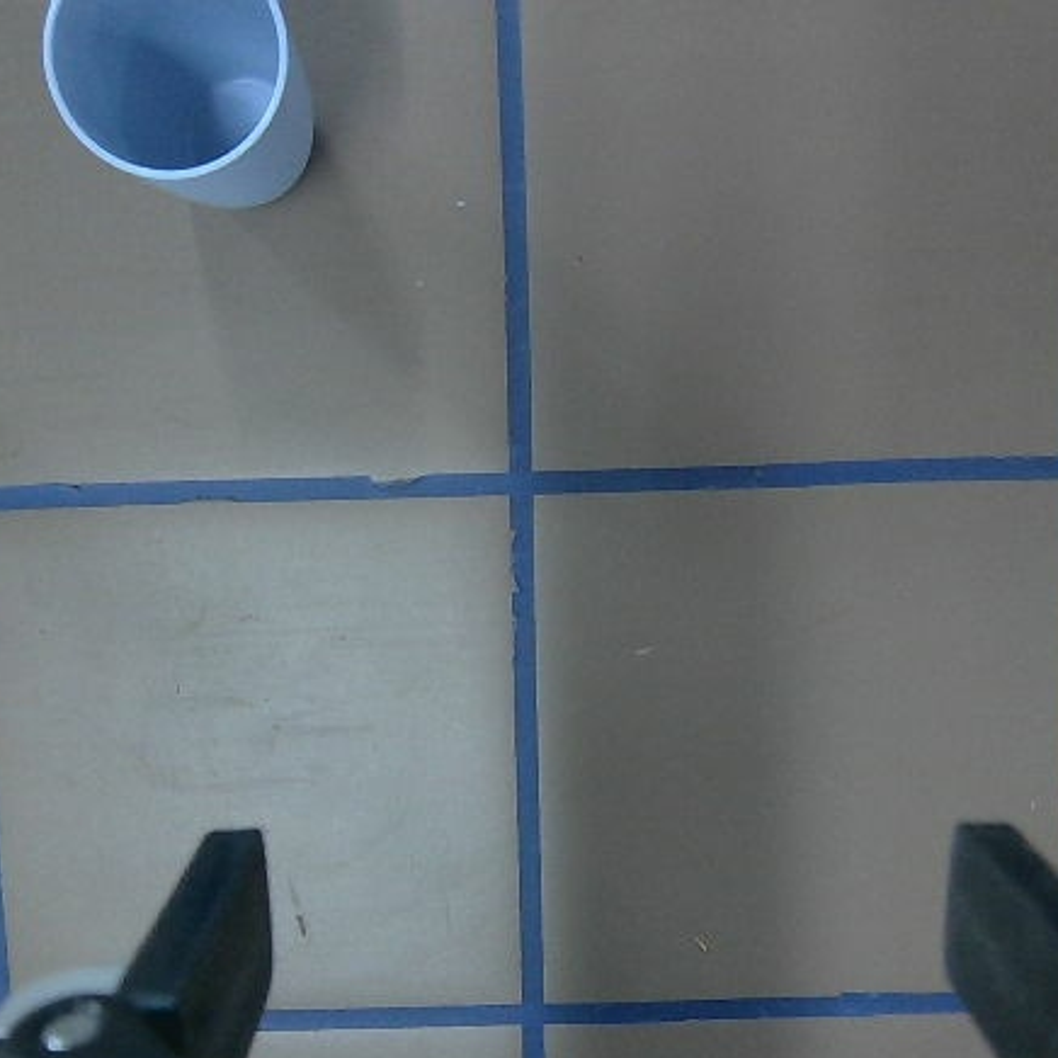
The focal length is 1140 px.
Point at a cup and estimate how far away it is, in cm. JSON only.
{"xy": [183, 90], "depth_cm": 45.1}
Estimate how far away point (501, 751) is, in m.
0.49
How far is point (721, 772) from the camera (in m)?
0.49
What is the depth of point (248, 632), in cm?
48.9
